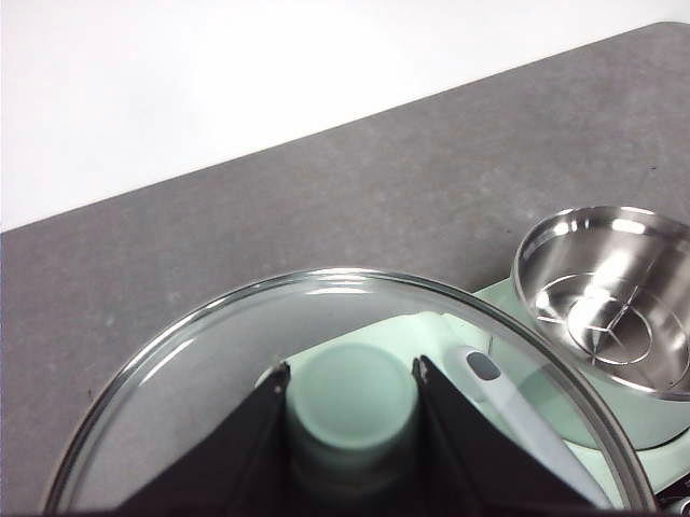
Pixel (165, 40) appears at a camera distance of 52cm.
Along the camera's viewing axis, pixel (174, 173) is 64cm out.
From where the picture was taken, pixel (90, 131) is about 55cm away.
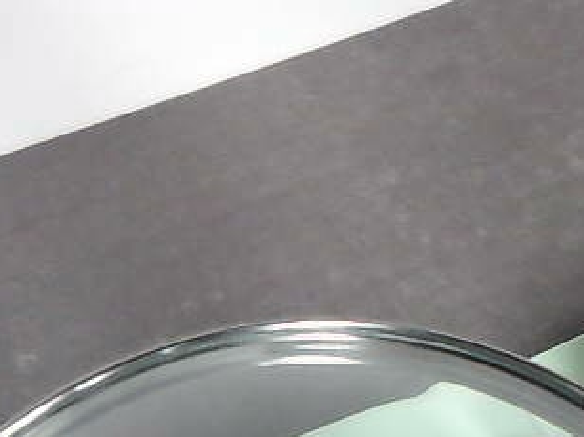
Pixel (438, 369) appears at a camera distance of 19cm.
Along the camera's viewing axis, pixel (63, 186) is 63cm out.
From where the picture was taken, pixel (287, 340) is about 19cm away.
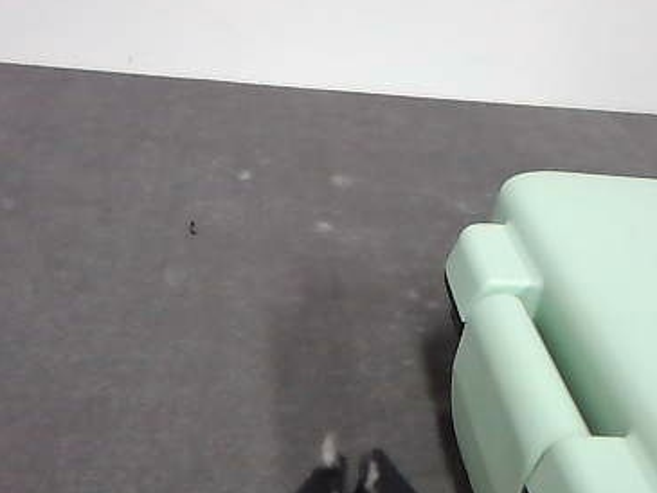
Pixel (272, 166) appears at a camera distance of 55cm.
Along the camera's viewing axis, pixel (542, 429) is 22cm out.
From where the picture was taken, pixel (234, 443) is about 31cm away.
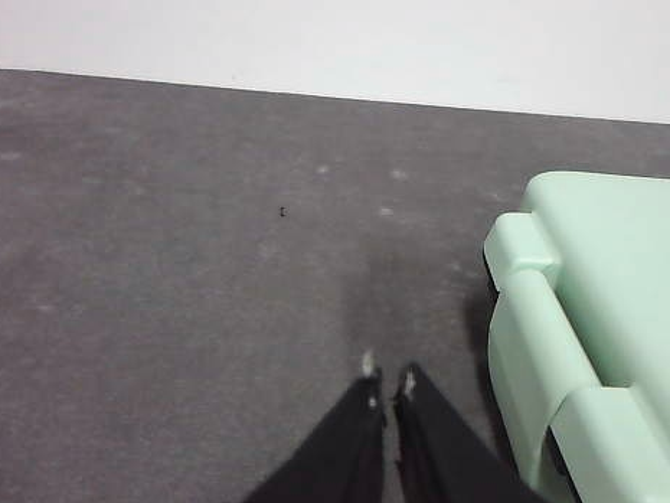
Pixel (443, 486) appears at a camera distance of 8cm.
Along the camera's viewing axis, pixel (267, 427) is 30cm out.
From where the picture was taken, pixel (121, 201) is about 47cm away.
